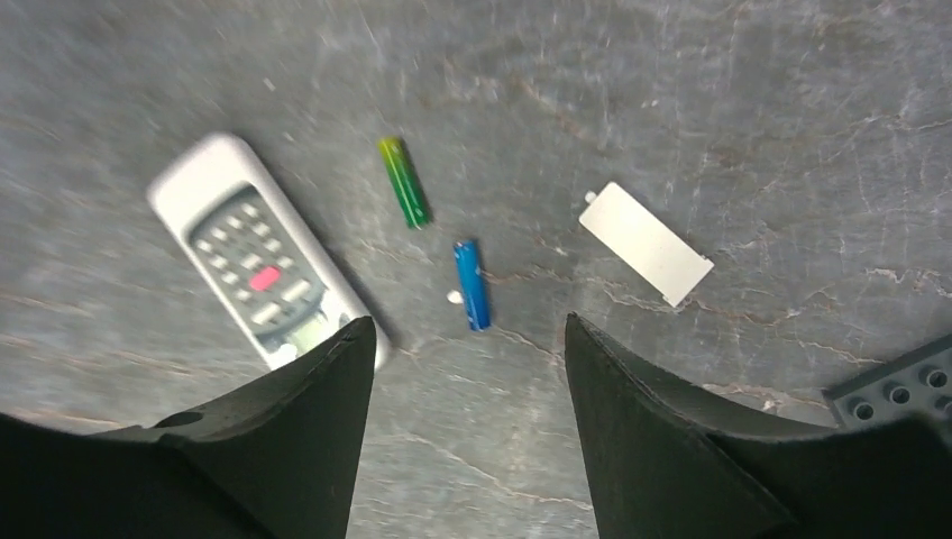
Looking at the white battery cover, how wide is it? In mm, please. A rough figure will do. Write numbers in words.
twenty-four millimetres
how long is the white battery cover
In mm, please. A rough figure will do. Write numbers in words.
sixty-five millimetres
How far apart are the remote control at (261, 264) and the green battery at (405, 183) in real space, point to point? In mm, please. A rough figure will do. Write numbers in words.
seventy-eight millimetres
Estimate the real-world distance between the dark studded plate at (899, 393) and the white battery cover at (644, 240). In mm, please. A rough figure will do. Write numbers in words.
one hundred thirty-two millimetres
